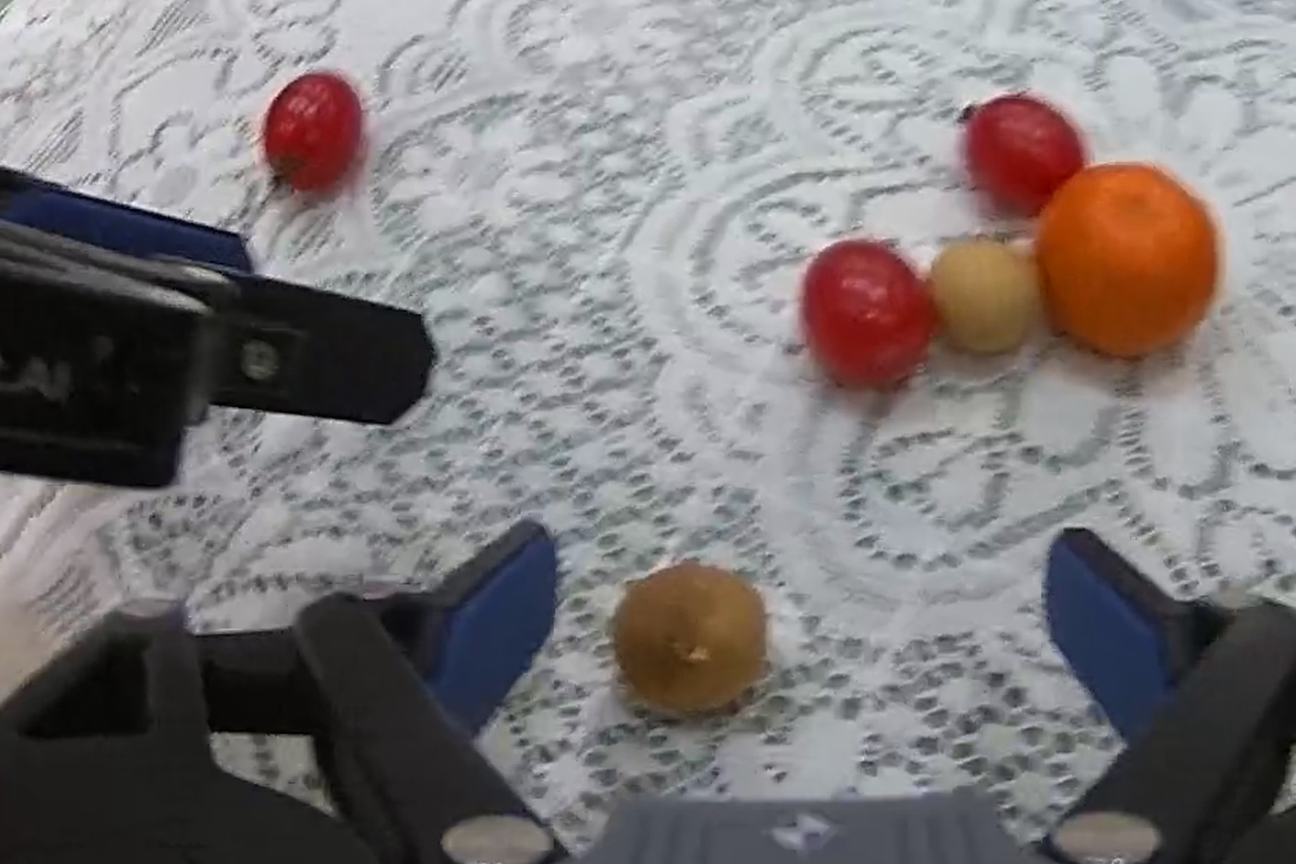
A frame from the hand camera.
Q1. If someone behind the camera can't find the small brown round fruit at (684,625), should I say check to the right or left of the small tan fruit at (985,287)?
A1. Left

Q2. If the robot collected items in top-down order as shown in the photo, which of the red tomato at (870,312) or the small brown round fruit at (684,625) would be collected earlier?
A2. The red tomato

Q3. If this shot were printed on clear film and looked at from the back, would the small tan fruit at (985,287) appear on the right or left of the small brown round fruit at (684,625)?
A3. Left

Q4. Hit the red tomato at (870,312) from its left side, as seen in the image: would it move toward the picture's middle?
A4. No

